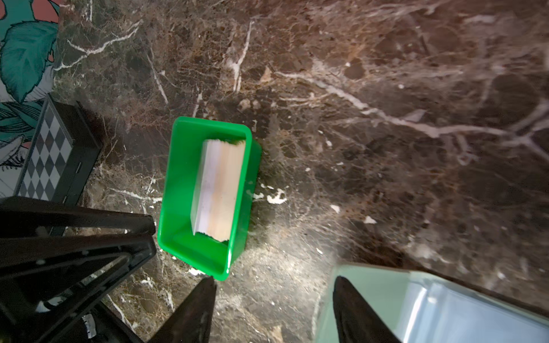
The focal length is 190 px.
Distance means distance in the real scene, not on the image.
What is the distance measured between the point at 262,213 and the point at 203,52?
0.20 metres

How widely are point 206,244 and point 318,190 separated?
135 mm

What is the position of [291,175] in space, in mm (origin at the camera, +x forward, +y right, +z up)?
(189, 19, 3)

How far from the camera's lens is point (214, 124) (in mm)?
177

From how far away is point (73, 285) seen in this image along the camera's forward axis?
13.1 centimetres

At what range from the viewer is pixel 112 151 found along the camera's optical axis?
1.037 feet

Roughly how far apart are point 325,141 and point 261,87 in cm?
8.8

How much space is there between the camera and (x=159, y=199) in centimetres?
26.8

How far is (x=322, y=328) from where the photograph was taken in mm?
176

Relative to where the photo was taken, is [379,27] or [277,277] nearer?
[379,27]

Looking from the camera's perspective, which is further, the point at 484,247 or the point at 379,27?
the point at 379,27

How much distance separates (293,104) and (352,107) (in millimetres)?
54

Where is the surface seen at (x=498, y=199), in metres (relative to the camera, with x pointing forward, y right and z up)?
(0.129, 0.152, -0.013)

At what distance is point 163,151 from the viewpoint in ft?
0.87

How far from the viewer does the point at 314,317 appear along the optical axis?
7.05 inches

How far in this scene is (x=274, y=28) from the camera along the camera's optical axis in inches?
7.75

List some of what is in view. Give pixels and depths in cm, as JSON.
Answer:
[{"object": "pale sage-green card holder", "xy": [416, 303], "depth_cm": 14.1}]

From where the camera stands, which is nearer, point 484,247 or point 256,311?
point 484,247
